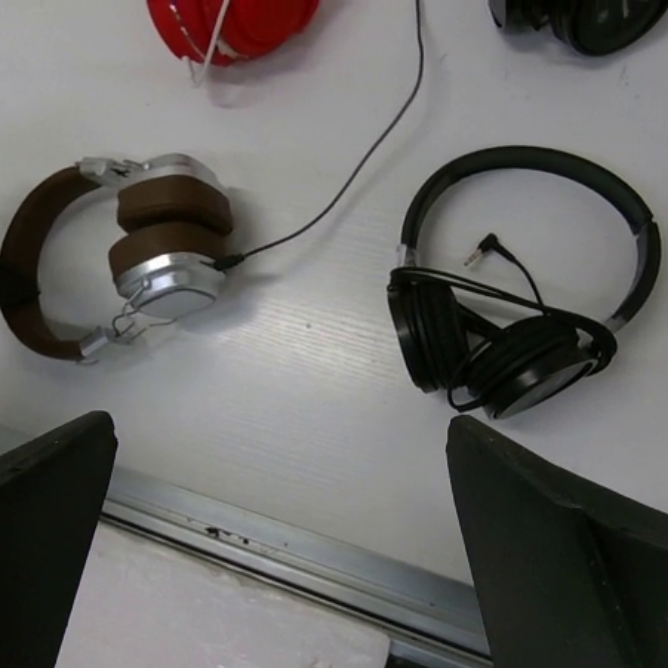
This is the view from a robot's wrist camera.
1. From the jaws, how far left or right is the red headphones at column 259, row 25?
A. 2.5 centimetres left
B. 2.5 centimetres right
A
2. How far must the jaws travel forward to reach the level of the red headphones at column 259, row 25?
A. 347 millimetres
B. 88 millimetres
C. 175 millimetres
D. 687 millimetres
A
